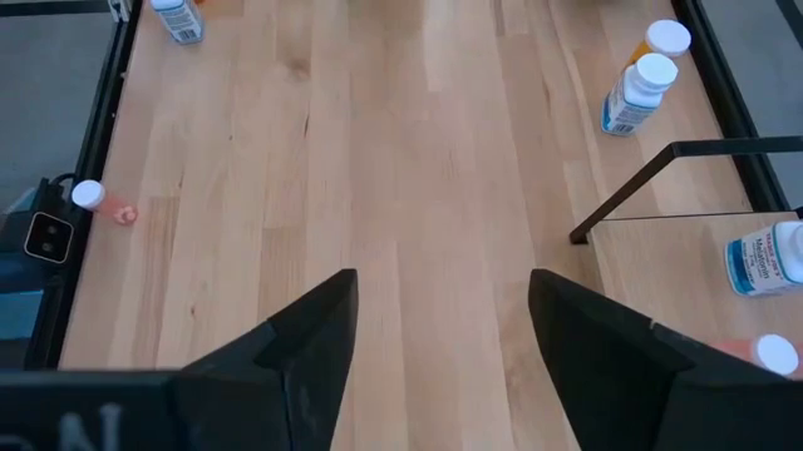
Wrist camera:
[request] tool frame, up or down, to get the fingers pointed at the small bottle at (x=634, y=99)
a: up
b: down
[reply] a
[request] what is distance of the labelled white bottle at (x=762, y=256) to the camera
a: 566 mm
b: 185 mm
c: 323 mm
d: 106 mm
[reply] c
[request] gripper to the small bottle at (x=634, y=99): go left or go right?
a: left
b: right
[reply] b
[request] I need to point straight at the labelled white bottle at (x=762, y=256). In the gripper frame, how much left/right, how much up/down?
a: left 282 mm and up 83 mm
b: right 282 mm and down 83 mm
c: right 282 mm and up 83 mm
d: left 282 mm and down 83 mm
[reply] b
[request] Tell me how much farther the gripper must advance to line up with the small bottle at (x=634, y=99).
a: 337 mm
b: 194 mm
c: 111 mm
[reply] a
